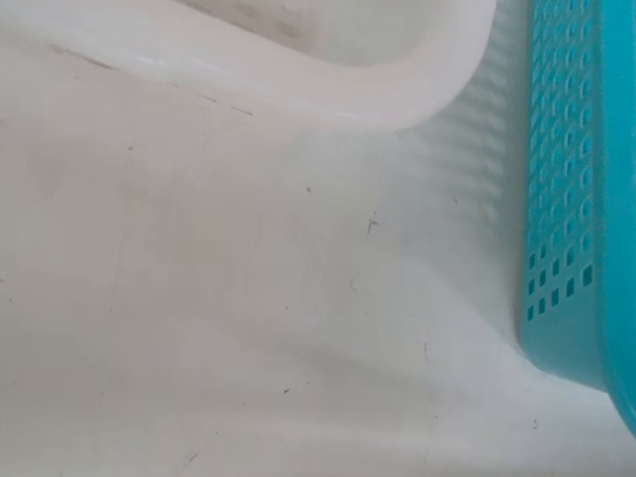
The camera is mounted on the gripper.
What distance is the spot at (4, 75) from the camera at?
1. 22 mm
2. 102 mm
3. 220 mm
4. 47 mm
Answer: 3
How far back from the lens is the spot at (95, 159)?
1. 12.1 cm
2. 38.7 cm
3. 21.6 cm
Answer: 3
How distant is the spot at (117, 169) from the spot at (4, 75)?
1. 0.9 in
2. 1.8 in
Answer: 2
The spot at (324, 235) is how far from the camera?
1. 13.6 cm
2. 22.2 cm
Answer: 2
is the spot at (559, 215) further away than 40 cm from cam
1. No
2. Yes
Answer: 1
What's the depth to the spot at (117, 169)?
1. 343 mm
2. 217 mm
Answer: 2
